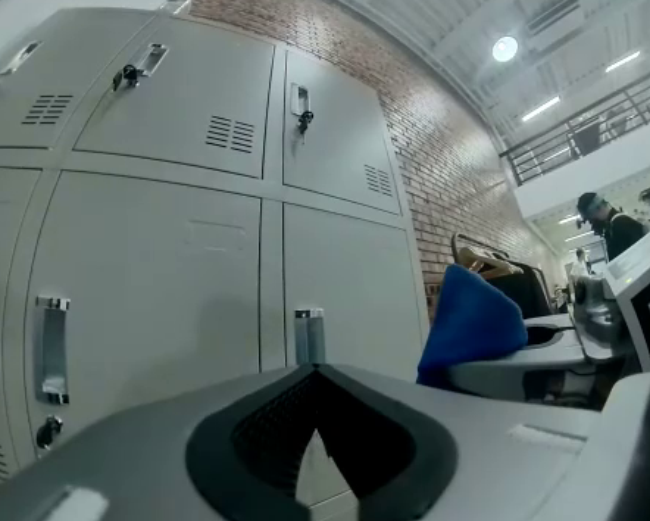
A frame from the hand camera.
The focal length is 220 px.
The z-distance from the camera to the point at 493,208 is 2556 millimetres.
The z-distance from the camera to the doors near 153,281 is 197 millimetres.
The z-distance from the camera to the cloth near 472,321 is 135 millimetres.
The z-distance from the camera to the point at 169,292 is 203 millimetres.
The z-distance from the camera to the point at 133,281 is 185 millimetres.
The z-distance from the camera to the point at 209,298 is 224 millimetres.
